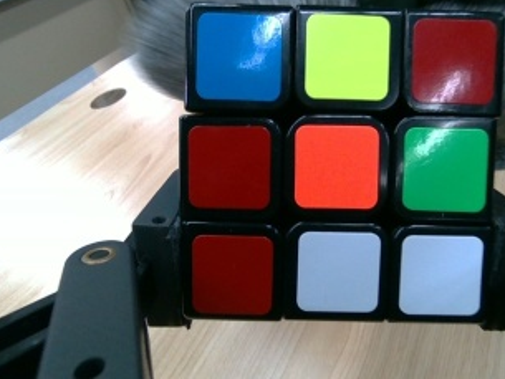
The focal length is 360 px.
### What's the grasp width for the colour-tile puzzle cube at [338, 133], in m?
0.062

